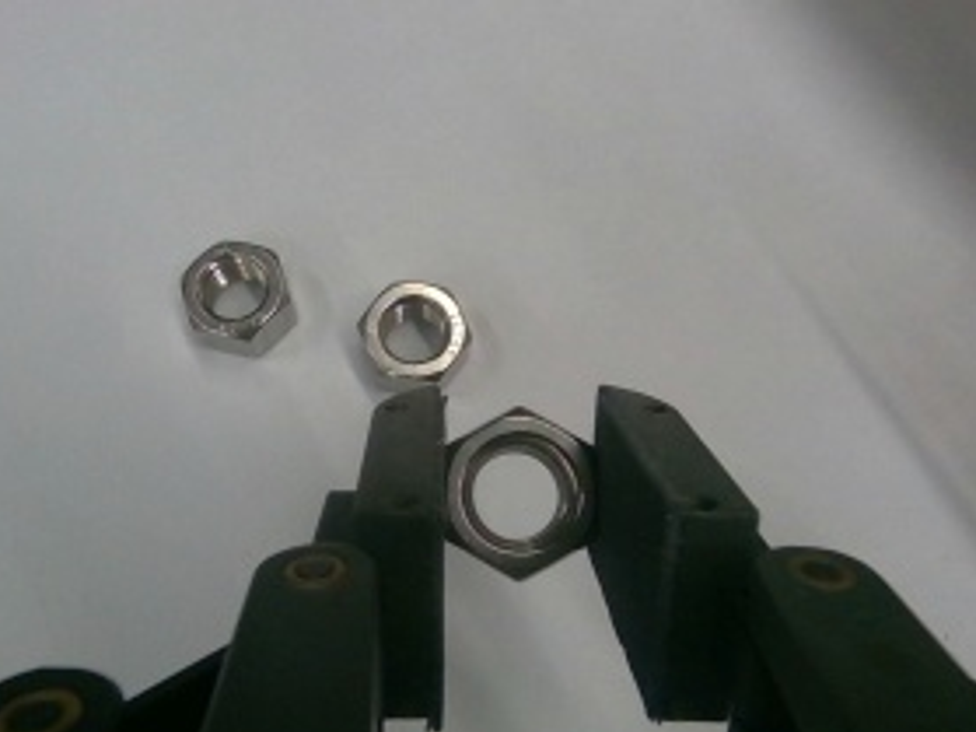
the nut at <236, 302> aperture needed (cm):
2.0
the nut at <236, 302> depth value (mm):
165
